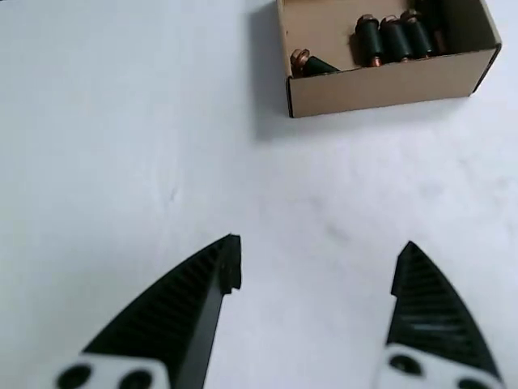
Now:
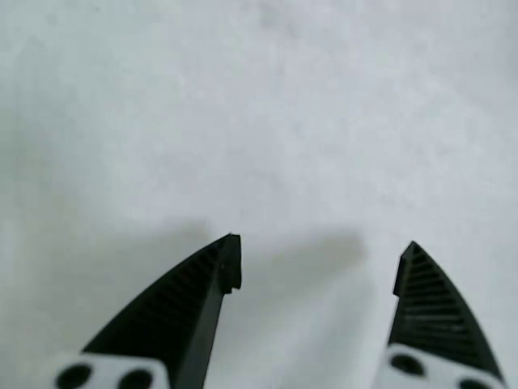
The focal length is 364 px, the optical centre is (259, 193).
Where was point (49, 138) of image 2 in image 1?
hidden
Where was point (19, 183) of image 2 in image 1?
hidden
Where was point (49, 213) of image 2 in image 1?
hidden
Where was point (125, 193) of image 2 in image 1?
[241, 329]
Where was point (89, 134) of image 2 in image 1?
hidden
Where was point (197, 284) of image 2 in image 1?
on the gripper
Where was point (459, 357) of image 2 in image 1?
on the gripper
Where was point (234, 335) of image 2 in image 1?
out of view
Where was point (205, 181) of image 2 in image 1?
[289, 327]
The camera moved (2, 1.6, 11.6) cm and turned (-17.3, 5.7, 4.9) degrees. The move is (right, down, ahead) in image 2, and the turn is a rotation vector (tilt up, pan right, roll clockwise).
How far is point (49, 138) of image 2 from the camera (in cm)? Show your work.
In image 1: hidden, so can't triangulate
Depth by eye: about 15.0 cm
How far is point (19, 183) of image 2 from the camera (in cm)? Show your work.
In image 1: hidden, so can't triangulate
Depth by eye: about 14.9 cm
